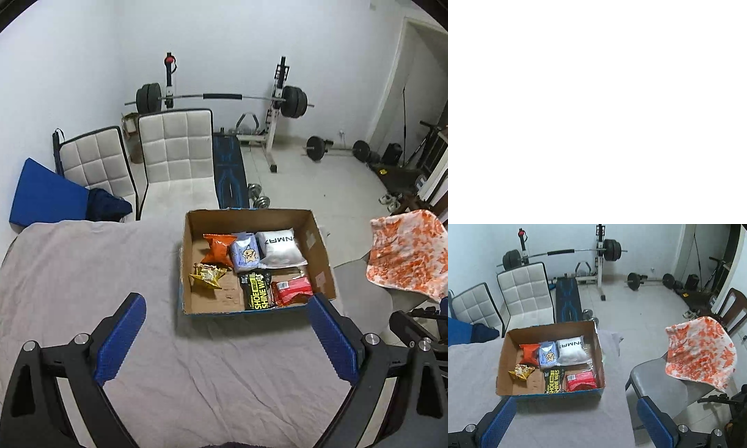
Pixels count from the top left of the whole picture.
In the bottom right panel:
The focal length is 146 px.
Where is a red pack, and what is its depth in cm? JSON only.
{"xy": [580, 381], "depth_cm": 47.3}
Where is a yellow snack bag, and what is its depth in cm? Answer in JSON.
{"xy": [522, 371], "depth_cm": 49.0}
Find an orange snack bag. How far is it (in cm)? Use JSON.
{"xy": [529, 354], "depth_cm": 51.3}
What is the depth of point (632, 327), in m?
1.601
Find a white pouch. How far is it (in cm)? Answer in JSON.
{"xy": [571, 349], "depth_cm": 50.8}
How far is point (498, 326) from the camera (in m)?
1.147
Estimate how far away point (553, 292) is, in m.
1.974
